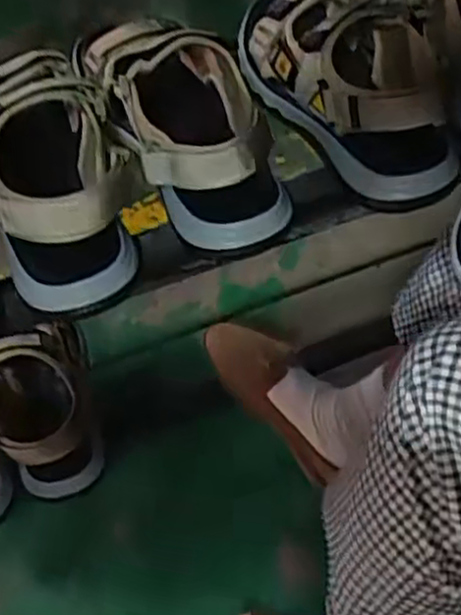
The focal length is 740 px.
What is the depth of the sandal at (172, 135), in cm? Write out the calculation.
Endpoints: (134, 20), (262, 243)
Real span ≈ 19.9 cm
Span in pixels = √((262 − 134)² + (243 − 20)²) = 257 px
Distance = focal length × real span ÷ span in pixels = 740 × 19.9 ÷ 257 = 57.3 cm
